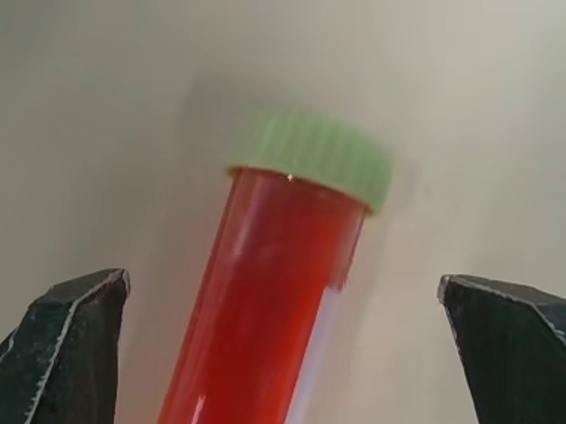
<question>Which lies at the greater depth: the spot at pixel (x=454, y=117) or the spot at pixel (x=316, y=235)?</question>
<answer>the spot at pixel (x=454, y=117)</answer>
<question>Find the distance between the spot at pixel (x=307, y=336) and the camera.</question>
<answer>0.124 meters</answer>
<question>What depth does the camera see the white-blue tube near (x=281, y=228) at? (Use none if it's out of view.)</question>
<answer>none</answer>
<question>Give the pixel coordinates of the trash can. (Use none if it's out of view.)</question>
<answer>none</answer>
